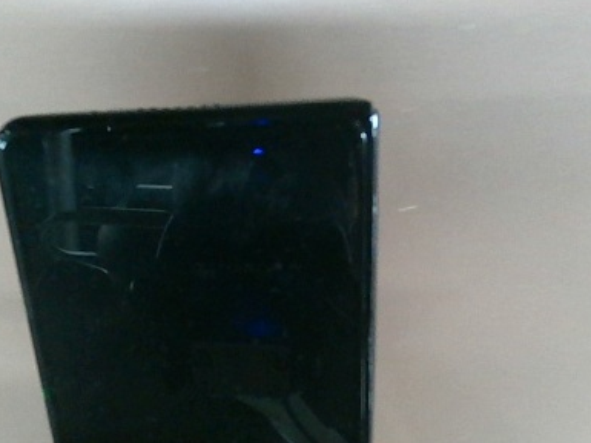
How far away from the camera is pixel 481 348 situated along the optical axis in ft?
0.813

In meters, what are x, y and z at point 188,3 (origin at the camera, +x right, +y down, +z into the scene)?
(-0.035, -0.070, 0.194)

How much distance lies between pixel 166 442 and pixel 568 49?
0.592ft

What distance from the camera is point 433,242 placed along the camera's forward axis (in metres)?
0.229

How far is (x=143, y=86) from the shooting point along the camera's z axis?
20.2 cm

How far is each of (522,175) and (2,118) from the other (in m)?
0.186

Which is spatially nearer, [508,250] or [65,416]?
[65,416]

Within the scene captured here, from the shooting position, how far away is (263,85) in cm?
20.5

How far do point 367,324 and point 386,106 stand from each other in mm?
114

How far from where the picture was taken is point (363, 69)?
0.673 feet

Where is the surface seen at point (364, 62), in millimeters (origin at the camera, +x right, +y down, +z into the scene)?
(23, -53, 204)

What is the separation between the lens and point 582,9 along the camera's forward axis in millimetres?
203

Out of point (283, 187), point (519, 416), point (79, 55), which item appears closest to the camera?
point (283, 187)

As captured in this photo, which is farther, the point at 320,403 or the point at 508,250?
the point at 508,250

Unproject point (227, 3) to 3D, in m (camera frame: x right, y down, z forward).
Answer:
(-0.022, -0.070, 0.195)

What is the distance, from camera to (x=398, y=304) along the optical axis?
238 millimetres

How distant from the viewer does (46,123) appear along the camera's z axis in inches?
4.10

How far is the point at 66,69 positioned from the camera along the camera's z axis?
0.198 metres

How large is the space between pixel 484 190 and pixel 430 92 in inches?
1.68

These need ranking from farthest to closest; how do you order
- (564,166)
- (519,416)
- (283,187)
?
(519,416), (564,166), (283,187)

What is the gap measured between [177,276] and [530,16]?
156 millimetres
